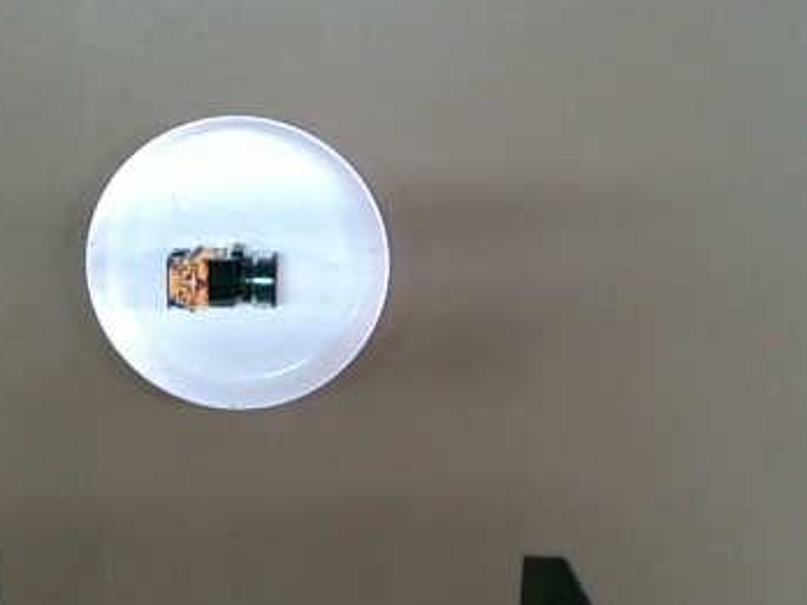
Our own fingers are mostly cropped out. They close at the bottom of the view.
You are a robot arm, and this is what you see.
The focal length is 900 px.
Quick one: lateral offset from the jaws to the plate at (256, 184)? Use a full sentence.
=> The sideways correction needed to align the end effector with the plate at (256, 184) is 2.8 centimeters to the left.
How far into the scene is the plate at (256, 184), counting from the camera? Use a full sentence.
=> The plate at (256, 184) has a depth from the camera of 55.6 centimeters.
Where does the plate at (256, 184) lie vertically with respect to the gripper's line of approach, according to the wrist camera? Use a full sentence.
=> In the end effector frame, the vertical misalignment between the approach axis and the plate at (256, 184) is 5.6 centimeters up.
